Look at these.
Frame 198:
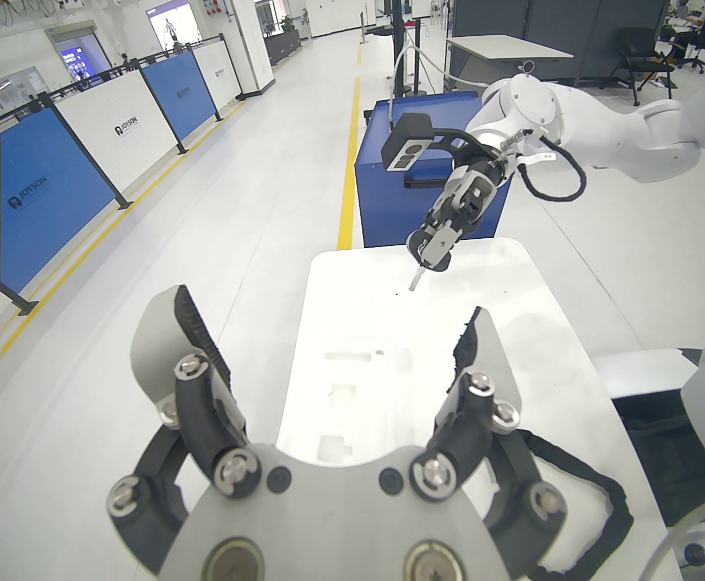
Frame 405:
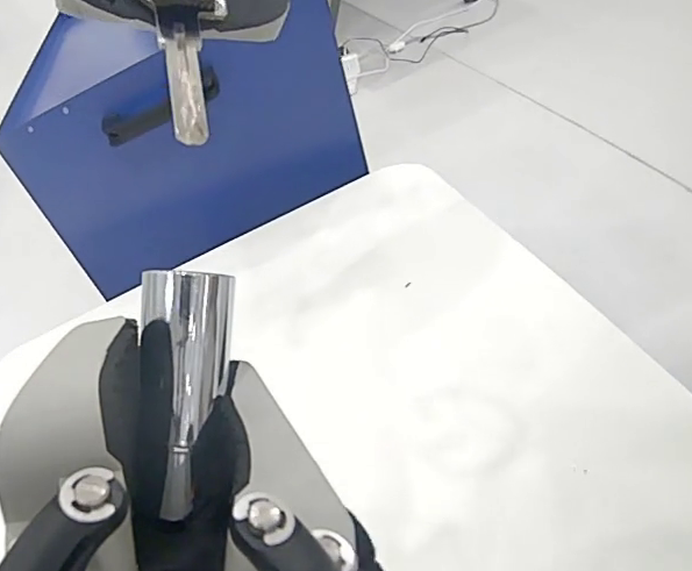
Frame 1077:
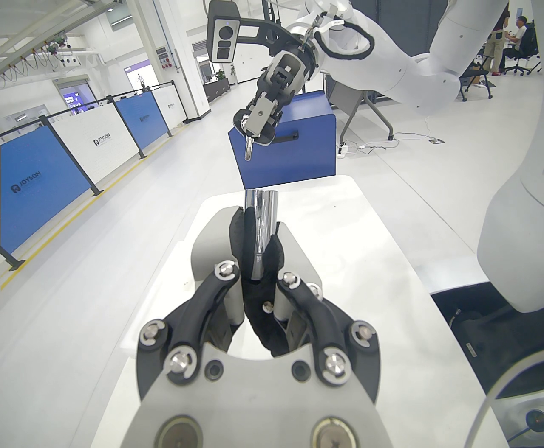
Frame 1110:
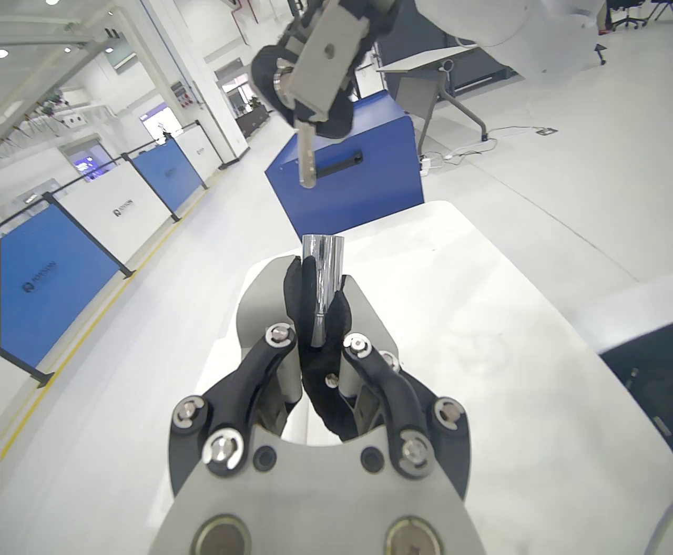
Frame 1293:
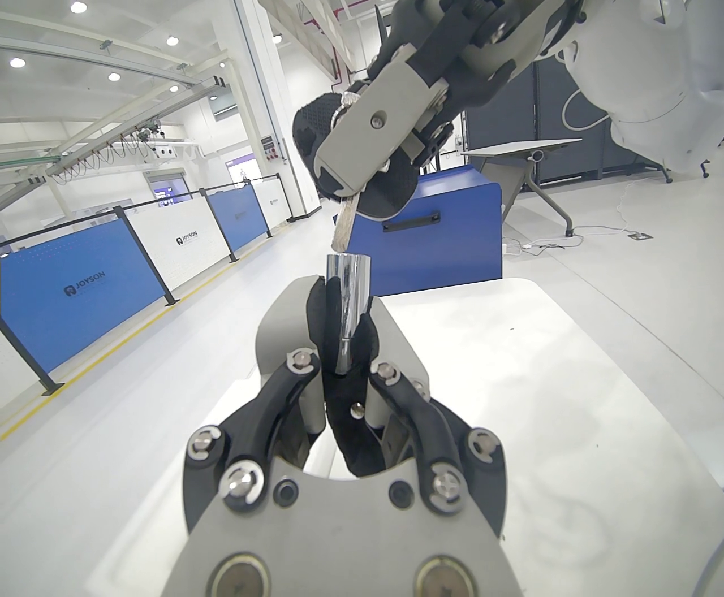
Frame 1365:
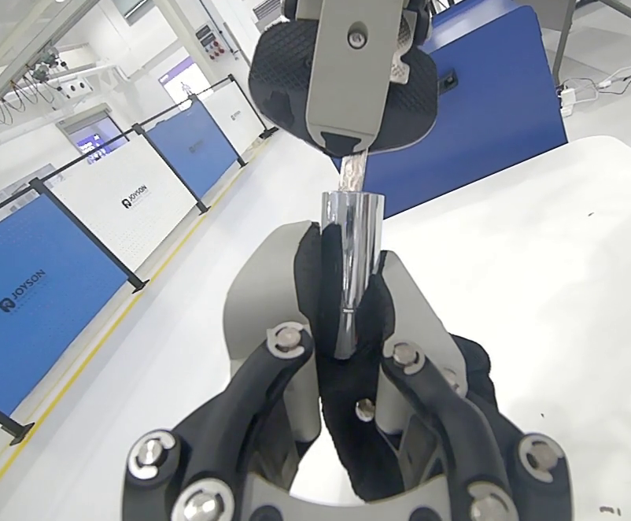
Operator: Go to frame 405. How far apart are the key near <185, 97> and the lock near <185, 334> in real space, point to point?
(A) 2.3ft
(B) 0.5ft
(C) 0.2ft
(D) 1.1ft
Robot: (C)
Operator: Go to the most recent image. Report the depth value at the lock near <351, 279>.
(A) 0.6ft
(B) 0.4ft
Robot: (B)
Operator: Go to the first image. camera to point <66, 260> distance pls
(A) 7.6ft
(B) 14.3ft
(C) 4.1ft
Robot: (A)
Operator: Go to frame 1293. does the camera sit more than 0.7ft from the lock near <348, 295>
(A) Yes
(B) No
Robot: (B)
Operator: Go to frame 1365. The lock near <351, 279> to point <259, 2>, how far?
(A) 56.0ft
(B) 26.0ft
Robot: (B)
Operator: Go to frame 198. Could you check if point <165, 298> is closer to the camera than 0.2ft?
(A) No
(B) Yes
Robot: (A)
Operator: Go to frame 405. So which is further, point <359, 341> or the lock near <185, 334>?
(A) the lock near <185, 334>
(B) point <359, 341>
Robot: (B)
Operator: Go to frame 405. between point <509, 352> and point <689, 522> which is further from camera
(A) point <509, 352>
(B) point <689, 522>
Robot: (A)
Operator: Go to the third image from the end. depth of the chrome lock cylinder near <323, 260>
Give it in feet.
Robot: 0.4ft
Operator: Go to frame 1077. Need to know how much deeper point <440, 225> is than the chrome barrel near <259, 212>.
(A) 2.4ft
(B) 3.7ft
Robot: (B)
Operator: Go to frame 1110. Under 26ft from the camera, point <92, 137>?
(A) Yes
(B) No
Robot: (A)
